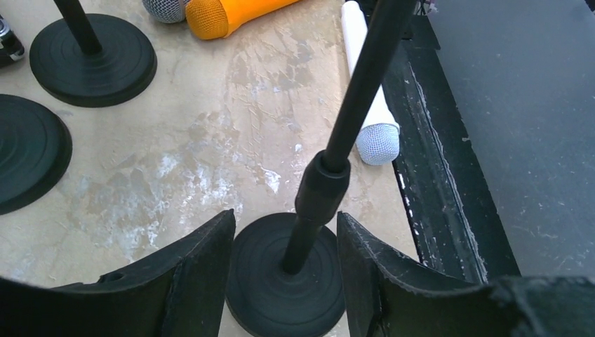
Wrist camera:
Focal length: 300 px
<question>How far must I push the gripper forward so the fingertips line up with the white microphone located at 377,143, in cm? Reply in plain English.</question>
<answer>Counting only the direction the gripper points, the white microphone located at 377,143 is ahead of the jaw tips by 14.2 centimetres.</answer>
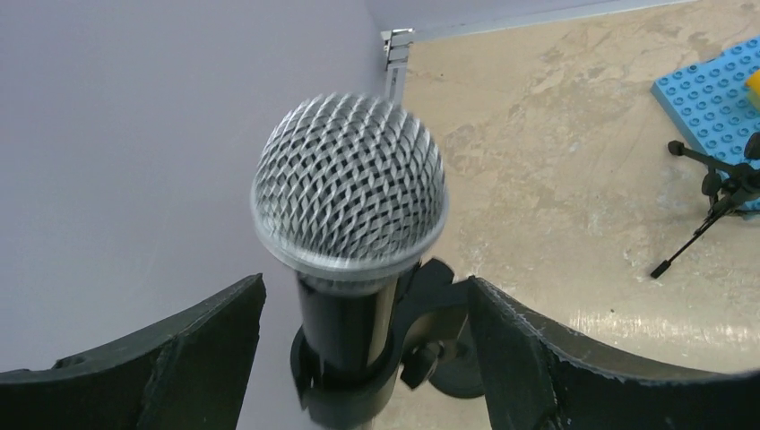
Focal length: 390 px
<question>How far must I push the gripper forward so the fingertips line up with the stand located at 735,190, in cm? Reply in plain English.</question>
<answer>Counting only the direction the gripper points, the stand located at 735,190 is ahead of the jaw tips by 16.6 centimetres.</answer>
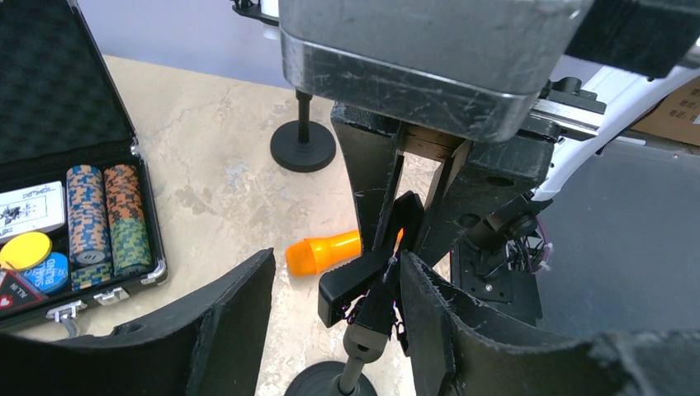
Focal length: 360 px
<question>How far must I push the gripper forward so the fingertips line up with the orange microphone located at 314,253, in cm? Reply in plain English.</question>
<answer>Counting only the direction the gripper points, the orange microphone located at 314,253 is ahead of the jaw tips by 16.6 centimetres.</answer>
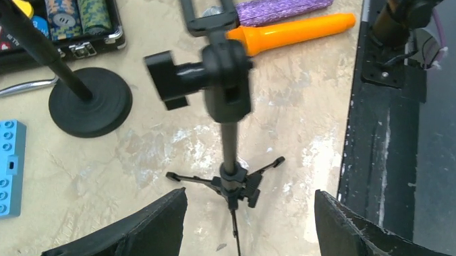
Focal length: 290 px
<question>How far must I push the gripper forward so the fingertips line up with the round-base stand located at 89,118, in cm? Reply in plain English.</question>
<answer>Counting only the direction the gripper points, the round-base stand located at 89,118 is ahead of the jaw tips by 21.7 centimetres.</answer>
